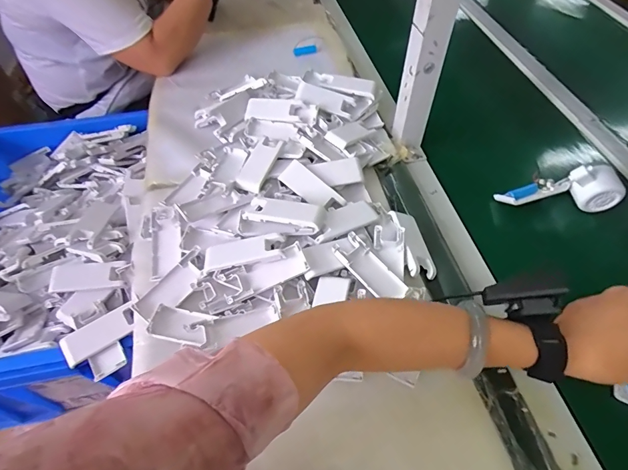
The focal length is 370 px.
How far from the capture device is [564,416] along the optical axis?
0.386 m

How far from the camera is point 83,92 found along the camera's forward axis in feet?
2.659

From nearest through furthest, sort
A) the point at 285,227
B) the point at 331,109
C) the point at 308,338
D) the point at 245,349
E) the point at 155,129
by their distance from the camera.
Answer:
1. the point at 245,349
2. the point at 308,338
3. the point at 285,227
4. the point at 331,109
5. the point at 155,129

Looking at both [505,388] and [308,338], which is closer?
[308,338]

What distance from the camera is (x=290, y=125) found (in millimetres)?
604

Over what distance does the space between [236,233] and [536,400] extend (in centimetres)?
39.1

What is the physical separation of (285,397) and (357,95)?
534 millimetres

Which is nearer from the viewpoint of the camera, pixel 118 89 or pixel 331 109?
pixel 331 109

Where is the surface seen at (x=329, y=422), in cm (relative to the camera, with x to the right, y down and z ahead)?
(1.5, 19.0, 37.7)

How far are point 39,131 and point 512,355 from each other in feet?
2.898

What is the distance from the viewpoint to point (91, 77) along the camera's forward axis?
813 millimetres

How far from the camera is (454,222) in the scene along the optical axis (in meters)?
0.564

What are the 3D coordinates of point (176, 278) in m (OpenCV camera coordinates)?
(-0.171, 0.053, 0.460)

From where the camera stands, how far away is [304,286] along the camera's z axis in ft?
1.483

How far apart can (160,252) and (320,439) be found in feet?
0.964

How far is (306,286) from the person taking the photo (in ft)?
1.489

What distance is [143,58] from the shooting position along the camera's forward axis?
29.31 inches

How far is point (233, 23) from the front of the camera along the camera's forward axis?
83.8cm

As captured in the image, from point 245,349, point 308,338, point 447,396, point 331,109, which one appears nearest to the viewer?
point 245,349

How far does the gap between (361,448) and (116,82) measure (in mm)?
880

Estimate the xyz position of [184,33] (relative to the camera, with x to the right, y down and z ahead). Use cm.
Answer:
(-25.3, -39.4, 72.5)

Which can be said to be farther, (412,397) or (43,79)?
(43,79)

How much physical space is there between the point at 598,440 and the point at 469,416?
1.495 ft
